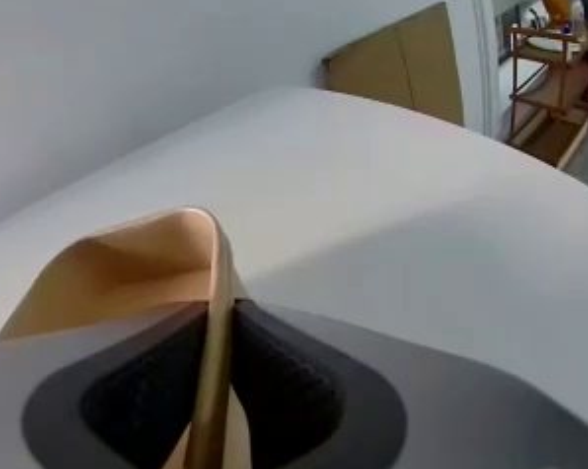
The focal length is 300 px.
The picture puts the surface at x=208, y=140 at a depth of three hundred ninety-six millimetres.
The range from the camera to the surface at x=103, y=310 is one hundred forty-eight millimetres.
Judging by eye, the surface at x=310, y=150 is two hundred seventy-eight millimetres from the camera.
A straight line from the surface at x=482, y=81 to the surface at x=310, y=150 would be one thousand three hundred twenty-seven millimetres long.
